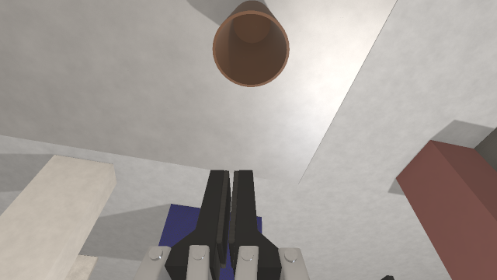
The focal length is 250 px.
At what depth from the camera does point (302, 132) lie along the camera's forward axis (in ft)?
1.594

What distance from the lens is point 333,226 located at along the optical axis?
1.849 m

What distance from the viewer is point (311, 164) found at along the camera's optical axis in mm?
1450

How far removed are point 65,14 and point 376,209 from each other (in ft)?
6.142

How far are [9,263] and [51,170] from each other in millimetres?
487

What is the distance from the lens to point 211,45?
382 mm

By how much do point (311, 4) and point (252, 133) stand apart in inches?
9.33

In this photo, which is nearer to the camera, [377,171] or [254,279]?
[254,279]

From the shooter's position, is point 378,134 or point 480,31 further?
point 378,134

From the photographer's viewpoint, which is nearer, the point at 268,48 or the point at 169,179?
the point at 268,48

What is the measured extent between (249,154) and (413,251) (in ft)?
7.308

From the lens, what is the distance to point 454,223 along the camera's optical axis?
1.101m

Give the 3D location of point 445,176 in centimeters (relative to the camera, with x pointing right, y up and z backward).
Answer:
(92.1, -17.3, -118.3)

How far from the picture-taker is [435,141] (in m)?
1.300

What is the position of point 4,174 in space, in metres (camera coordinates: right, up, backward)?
(-1.502, -0.213, -1.561)

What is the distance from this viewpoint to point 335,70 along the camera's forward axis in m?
0.403

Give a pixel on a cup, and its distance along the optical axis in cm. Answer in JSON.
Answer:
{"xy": [251, 46], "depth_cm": 36.8}

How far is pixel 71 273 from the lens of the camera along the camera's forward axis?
210.9 centimetres
